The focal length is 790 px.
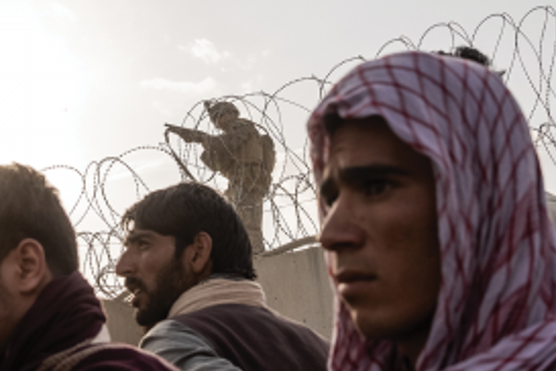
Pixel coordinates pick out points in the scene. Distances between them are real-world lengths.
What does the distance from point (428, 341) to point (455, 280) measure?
0.35 ft

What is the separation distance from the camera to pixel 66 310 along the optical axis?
1.94 metres

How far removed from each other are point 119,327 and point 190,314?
4606 mm

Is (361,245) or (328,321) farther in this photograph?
(328,321)

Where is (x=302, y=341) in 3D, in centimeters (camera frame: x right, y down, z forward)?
(8, 53, 273)

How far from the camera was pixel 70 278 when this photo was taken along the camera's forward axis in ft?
6.67

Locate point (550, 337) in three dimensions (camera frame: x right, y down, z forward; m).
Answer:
(0.40, 0.22, 1.17)

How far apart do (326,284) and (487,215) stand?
490 cm

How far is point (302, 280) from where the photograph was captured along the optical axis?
6330 millimetres

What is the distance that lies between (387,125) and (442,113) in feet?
0.33

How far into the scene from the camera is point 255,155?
246 inches

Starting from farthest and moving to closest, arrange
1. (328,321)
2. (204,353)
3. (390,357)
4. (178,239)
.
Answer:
(328,321) → (178,239) → (204,353) → (390,357)

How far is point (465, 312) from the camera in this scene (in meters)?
1.30

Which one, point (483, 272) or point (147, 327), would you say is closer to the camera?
point (483, 272)

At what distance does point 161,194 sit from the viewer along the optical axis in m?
3.11

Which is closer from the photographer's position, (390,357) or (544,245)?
(544,245)

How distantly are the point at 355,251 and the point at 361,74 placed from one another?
1.14 feet

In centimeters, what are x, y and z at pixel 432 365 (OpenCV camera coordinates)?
(25, 29, 128)

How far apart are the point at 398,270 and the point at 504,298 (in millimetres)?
186

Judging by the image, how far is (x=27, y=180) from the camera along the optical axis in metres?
2.15

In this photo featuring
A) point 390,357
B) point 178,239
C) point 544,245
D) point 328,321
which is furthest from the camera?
point 328,321

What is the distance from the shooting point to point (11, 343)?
1879 mm

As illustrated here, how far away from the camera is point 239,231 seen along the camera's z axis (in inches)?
123
